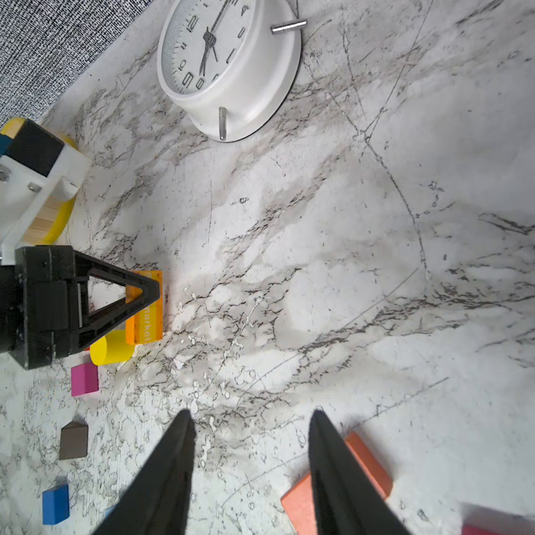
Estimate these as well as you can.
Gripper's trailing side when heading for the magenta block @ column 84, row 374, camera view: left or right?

right

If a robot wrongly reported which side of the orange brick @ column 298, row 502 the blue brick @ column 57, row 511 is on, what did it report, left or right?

right

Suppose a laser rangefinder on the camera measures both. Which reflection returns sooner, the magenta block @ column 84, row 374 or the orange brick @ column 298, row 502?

the orange brick

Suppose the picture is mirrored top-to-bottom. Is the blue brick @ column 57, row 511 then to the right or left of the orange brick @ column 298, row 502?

left

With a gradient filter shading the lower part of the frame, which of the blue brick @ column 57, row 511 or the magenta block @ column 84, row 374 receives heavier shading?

the blue brick

